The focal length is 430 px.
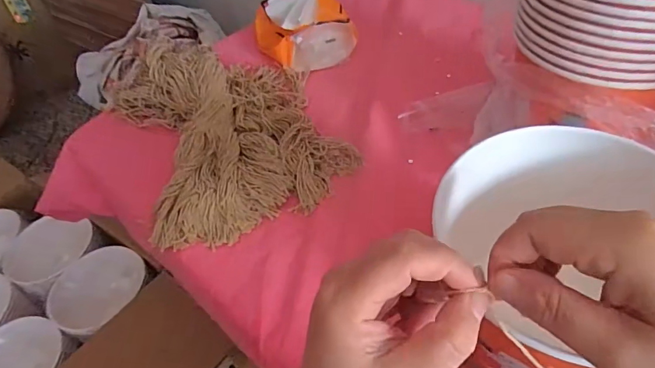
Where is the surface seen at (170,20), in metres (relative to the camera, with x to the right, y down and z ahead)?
(-0.404, -0.425, 1.135)

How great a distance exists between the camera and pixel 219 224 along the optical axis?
0.442 m

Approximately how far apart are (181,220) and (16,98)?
2184 millimetres

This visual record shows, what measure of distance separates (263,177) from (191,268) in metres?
0.114

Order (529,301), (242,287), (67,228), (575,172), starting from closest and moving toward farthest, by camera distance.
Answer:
(529,301) < (575,172) < (242,287) < (67,228)

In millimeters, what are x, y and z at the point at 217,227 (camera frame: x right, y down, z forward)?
(-110, 43, 442)

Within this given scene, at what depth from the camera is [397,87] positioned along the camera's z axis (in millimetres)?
553

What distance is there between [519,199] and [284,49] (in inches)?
16.21

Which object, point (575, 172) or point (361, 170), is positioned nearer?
point (575, 172)

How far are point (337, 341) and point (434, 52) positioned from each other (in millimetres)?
506

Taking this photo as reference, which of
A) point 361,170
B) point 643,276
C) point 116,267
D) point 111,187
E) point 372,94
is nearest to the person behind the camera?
point 643,276

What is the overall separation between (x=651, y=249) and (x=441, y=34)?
548mm

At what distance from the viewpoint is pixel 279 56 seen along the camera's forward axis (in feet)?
2.034

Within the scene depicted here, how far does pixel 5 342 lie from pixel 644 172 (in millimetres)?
920

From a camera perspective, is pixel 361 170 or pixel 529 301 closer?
pixel 529 301

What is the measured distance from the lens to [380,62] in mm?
594

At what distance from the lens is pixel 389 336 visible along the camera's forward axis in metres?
0.196

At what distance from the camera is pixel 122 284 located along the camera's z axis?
34.34 inches

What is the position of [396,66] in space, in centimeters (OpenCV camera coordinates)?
(9.6, -16.3, 58.6)

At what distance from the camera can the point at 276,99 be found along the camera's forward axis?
0.505 metres

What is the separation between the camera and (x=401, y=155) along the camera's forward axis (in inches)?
18.78

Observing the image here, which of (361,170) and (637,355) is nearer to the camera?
(637,355)

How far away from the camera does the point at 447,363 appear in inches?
7.25
